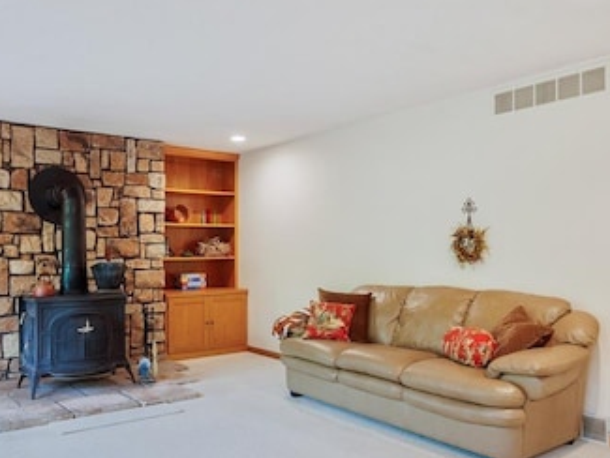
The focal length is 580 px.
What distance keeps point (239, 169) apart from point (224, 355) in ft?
7.63

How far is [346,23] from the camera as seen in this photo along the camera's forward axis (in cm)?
323

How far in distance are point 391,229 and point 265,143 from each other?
201cm

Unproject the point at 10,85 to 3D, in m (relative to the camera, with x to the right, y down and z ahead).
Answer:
(-2.20, -1.06, 4.21)

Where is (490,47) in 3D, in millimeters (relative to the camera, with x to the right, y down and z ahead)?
(1121, -1097, 3685)

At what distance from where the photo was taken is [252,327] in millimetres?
7020

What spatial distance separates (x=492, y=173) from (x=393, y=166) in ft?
3.37

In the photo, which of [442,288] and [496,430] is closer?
[496,430]

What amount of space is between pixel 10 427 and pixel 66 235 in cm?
180

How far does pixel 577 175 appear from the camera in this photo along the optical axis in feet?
13.3

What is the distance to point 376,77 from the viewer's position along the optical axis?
4.27 metres

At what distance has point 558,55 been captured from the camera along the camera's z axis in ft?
12.7

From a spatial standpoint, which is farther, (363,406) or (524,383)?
(363,406)

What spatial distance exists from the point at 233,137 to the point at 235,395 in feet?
9.02

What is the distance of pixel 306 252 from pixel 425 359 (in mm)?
2466

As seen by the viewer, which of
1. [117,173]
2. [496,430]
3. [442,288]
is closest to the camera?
[496,430]

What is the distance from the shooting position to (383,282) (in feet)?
17.6

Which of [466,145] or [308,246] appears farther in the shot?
[308,246]

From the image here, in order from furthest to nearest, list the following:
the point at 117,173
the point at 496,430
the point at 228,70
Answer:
the point at 117,173
the point at 228,70
the point at 496,430

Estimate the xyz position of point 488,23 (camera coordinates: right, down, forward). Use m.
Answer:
(0.99, -1.11, 3.29)

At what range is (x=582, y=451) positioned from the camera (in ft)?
12.1

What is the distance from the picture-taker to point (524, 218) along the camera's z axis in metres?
4.34

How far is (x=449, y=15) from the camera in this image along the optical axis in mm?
3177
